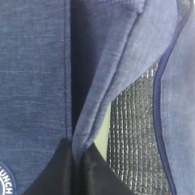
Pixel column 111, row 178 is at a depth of 8.4 centimetres.
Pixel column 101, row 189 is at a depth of 7.7 centimetres.
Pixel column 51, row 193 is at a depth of 7.4 centimetres.
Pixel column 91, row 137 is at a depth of 10.9 centimetres.
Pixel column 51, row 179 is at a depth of 8.2 centimetres.
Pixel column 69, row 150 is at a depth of 10.2 centimetres.
